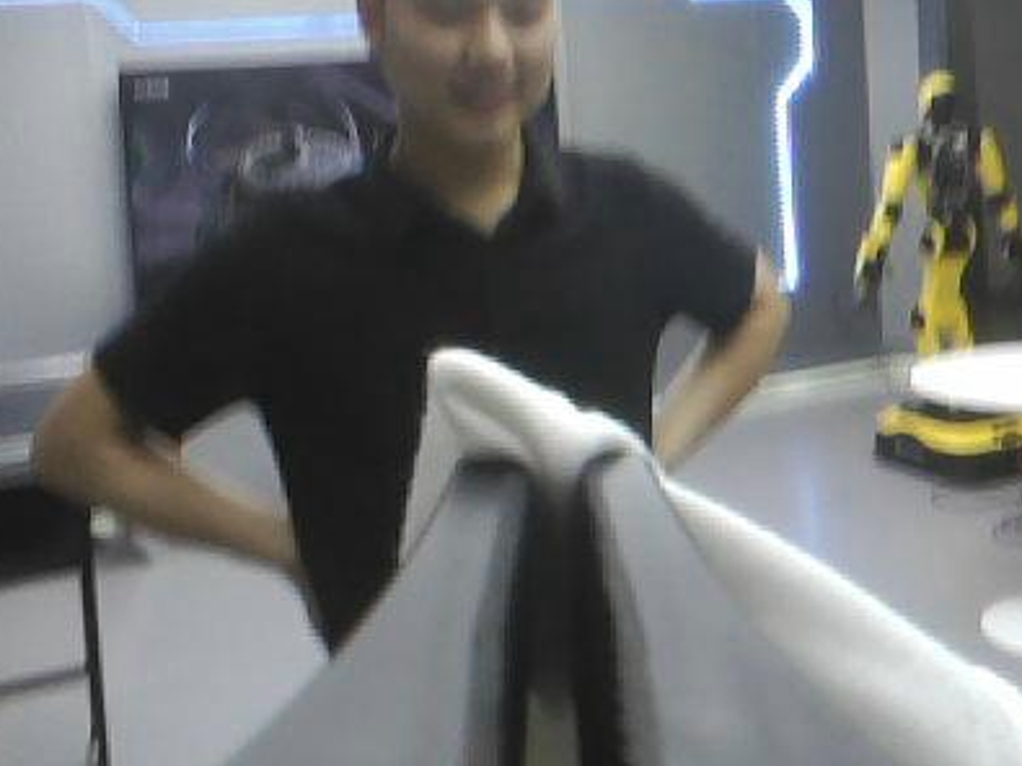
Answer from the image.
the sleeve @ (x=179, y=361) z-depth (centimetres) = 99.3
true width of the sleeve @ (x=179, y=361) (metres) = 0.138
